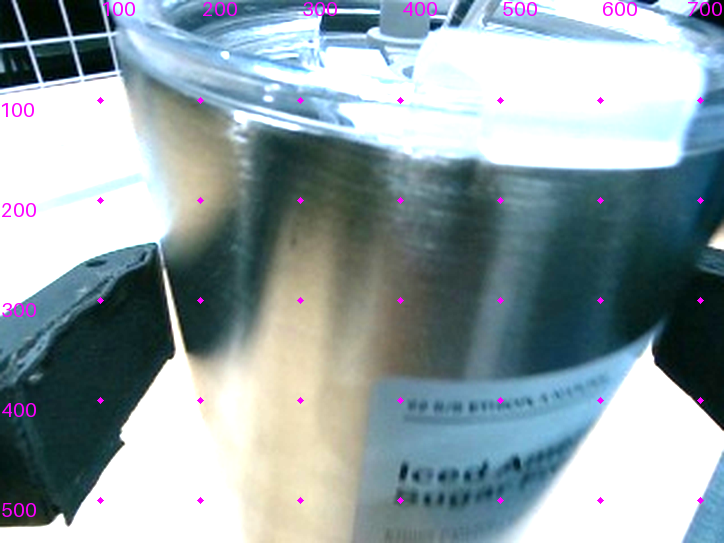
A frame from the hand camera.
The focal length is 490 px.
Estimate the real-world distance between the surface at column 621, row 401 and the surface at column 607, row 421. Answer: 1.7 cm.
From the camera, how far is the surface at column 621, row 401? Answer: 22.3 cm.
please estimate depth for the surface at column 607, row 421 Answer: 21.3 cm.
